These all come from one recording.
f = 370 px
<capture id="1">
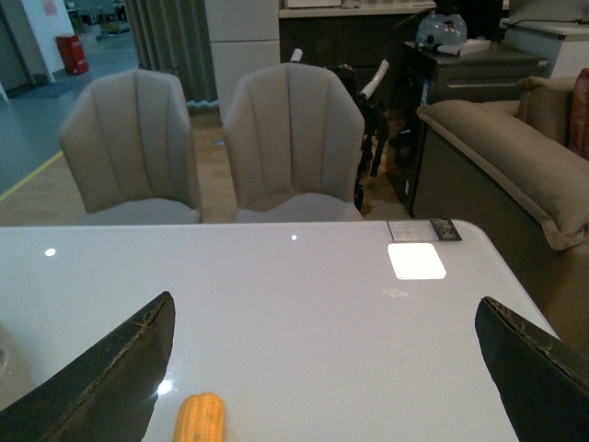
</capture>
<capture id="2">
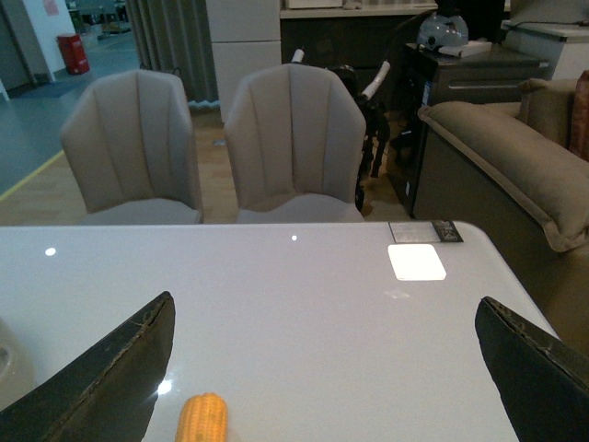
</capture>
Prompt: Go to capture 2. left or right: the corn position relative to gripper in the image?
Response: left

